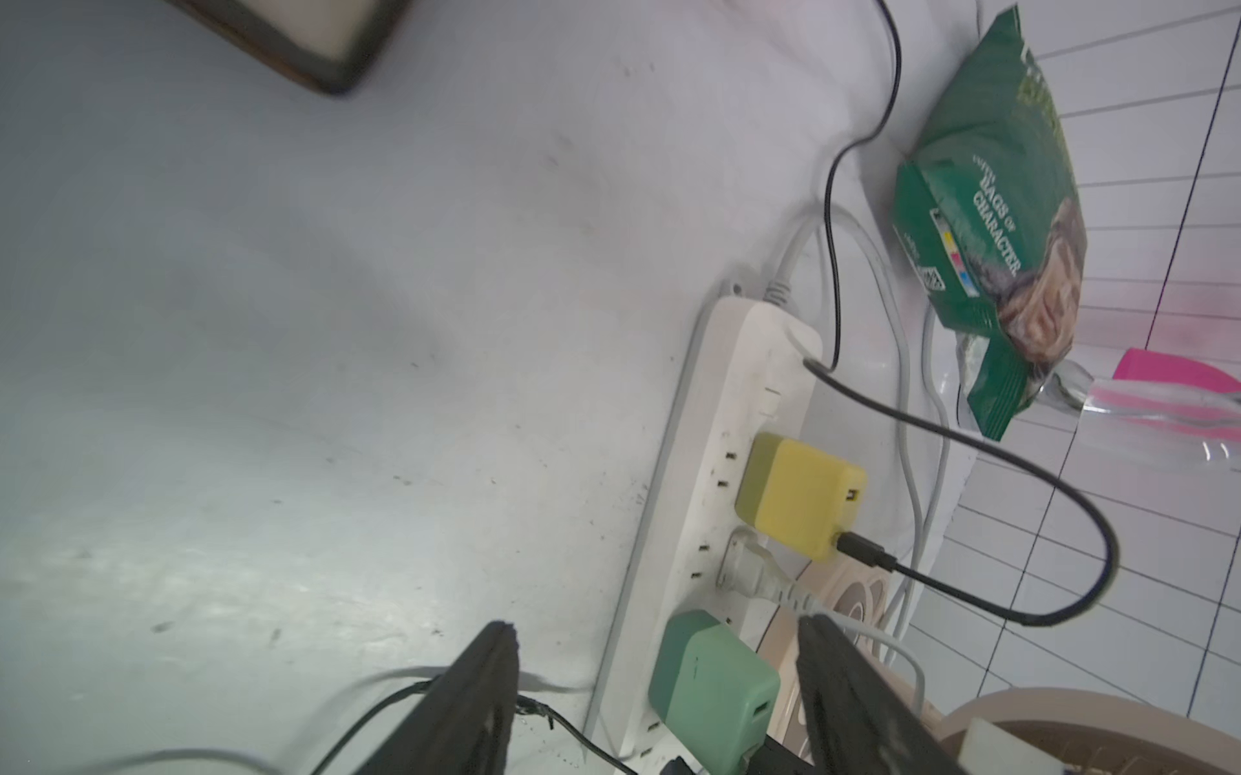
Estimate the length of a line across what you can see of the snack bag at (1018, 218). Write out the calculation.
Real span: about 11.4 cm
Edges: (907, 255), (1079, 199)
Apparent span = sqrt((1079 - 907)^2 + (255 - 199)^2) = 181 px
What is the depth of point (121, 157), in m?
0.087
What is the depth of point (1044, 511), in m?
0.593
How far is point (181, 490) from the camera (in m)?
0.104
